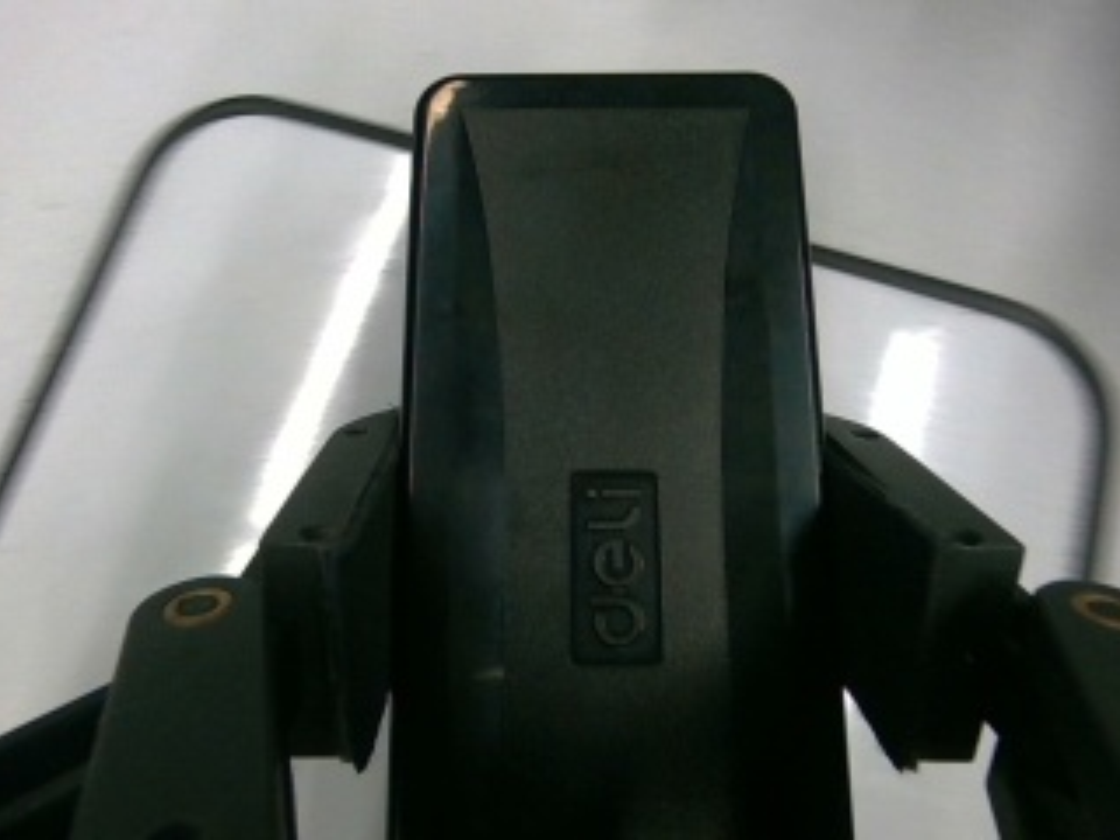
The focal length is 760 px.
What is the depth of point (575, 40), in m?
0.136
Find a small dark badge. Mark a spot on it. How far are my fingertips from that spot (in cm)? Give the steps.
Where the fingertips would meet: pixel (600, 470), depth ≈ 11.4 cm
Small dark badge: pixel (614, 498), depth ≈ 7.8 cm
Forward = object depth - fingertip depth = 7.8 - 11.4 = -3.6 cm
Right of the fingertips ≈ -0.2 cm
Down from the fingertips ≈ 0.1 cm
Distance = √(forward² + right² + down²) = √((-3.6)² + (-0.2)² + 0.1²) = 3.6 cm
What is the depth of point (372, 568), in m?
0.072
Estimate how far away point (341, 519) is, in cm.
6.9
